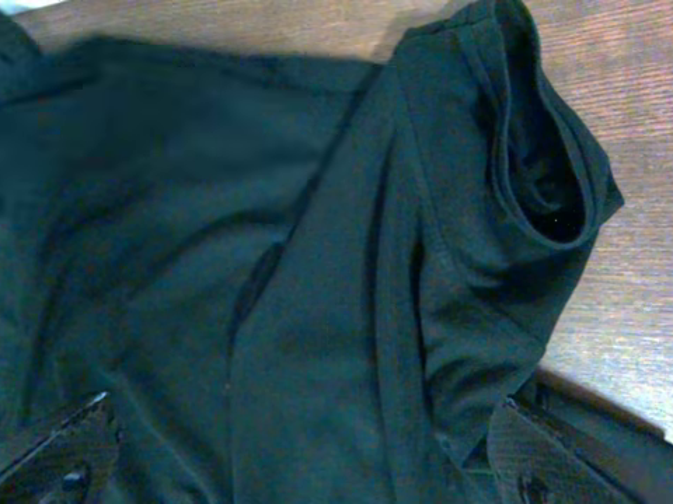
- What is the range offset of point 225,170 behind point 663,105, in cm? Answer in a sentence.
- It's 6.8 centimetres deeper.
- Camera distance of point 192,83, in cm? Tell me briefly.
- Roughly 31.8 centimetres from the viewpoint.
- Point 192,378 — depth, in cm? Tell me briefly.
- 32.6 centimetres.
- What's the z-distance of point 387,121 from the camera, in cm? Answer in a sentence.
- It's roughly 27.9 centimetres from the lens.
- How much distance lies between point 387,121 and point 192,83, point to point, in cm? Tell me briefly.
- Around 14.5 centimetres.
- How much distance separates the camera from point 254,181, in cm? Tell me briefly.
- Depth: 30.8 centimetres.
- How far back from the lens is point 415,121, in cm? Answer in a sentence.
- It's roughly 27.0 centimetres from the lens.
